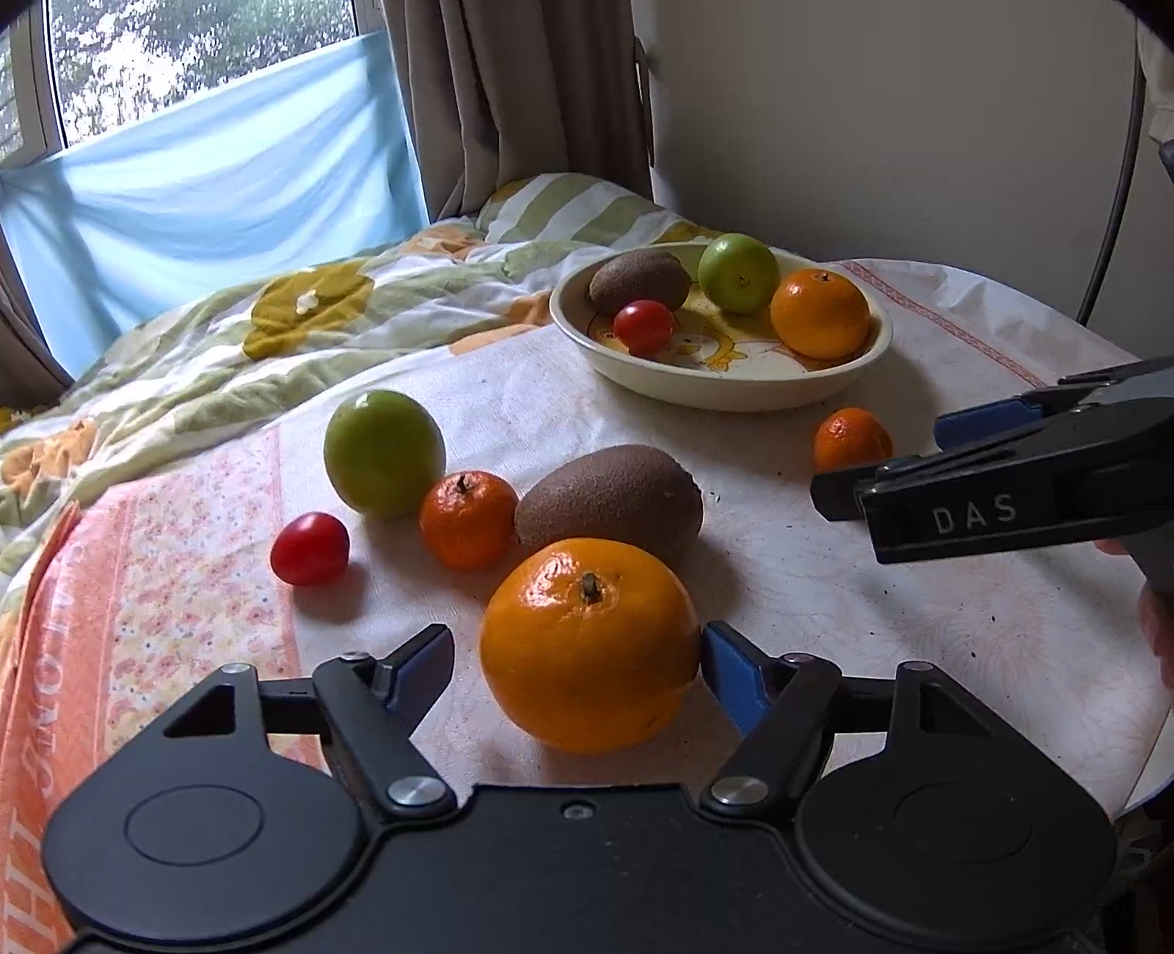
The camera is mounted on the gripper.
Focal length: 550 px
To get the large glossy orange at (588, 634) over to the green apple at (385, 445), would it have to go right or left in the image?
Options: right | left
left
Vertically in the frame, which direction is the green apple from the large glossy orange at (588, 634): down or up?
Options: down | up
up
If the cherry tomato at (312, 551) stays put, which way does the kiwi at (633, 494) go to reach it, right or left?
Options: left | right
left
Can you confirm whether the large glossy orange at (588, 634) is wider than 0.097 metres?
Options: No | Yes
No
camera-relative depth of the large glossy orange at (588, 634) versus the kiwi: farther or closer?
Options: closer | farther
closer
